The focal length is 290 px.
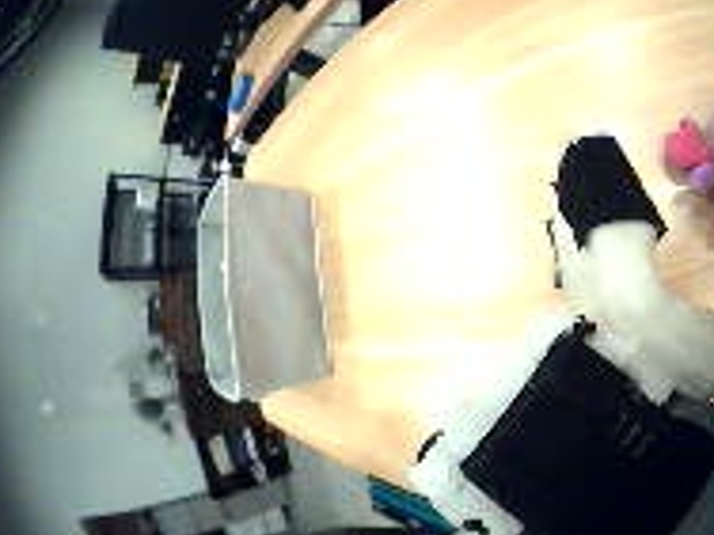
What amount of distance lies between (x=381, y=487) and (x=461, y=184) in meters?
0.555

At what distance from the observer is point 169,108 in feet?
6.864

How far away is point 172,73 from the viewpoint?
206.3 cm

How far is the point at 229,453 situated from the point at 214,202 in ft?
8.334

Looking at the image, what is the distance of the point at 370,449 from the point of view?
0.395 m

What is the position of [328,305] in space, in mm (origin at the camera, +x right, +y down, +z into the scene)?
(-48, 62, 474)

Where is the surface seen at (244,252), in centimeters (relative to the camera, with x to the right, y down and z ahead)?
(-16.4, -2.3, 41.2)

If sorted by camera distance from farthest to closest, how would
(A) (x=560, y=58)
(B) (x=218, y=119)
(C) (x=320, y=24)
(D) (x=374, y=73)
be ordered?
(B) (x=218, y=119)
(C) (x=320, y=24)
(D) (x=374, y=73)
(A) (x=560, y=58)

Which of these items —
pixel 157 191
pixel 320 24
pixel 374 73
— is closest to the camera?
pixel 374 73

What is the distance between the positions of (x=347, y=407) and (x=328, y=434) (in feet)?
0.329

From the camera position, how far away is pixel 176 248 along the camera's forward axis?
251.0 centimetres

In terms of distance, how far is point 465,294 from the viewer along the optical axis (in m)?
0.281

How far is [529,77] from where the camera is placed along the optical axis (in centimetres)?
22.0

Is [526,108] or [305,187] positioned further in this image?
[305,187]

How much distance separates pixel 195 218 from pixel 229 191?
2.684 metres

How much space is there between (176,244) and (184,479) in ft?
7.026

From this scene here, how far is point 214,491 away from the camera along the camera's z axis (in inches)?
78.44

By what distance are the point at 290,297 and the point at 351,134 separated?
0.274 metres

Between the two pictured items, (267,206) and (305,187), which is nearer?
(267,206)

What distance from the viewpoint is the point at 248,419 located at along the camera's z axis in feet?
7.508

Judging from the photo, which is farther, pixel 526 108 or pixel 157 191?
pixel 157 191

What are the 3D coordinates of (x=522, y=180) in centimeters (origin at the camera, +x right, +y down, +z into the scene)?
(15.1, -8.4, 23.4)

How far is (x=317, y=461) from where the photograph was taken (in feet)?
6.616
